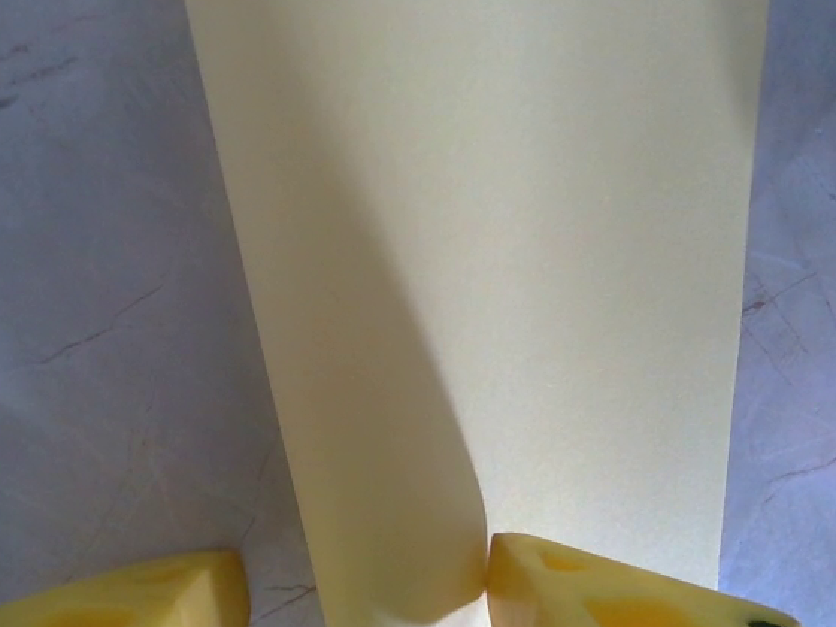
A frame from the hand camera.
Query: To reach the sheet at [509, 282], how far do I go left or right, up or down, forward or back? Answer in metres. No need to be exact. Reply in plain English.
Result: The fingertips will meet the sheet after a gripper-frame move of 0.02 m right, 0.04 m up and 0.01 m forward.
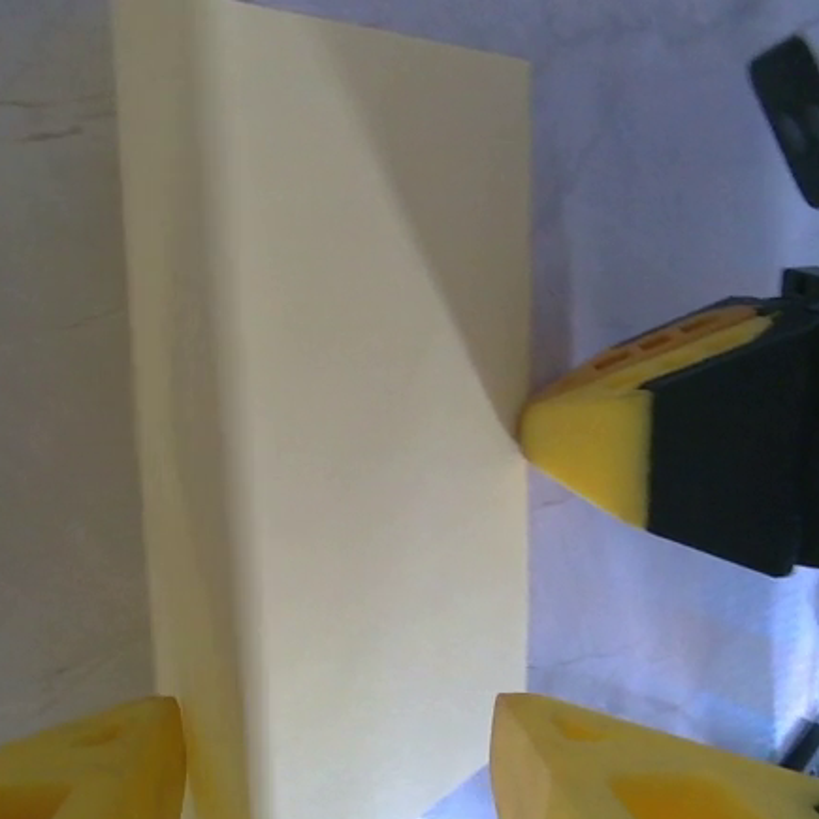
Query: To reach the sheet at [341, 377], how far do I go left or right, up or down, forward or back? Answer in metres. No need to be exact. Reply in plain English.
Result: The fingertips will meet the sheet at [341, 377] after a gripper-frame move of 0.00 m right, 0.02 m up and 0.08 m forward.
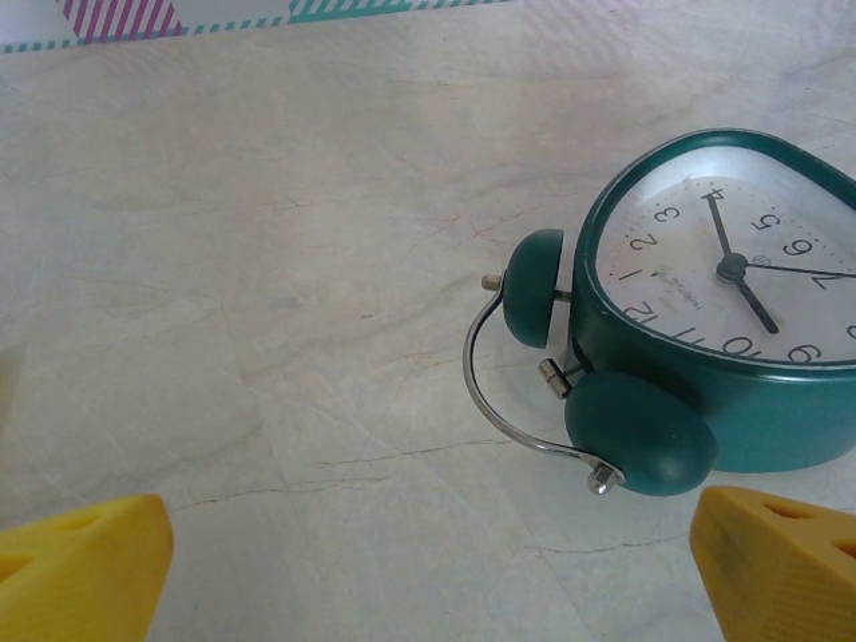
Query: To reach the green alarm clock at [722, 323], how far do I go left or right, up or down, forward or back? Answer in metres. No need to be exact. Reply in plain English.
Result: The fingertips will meet the green alarm clock at [722, 323] after a gripper-frame move of 0.07 m right, 0.02 m up and 0.04 m forward.
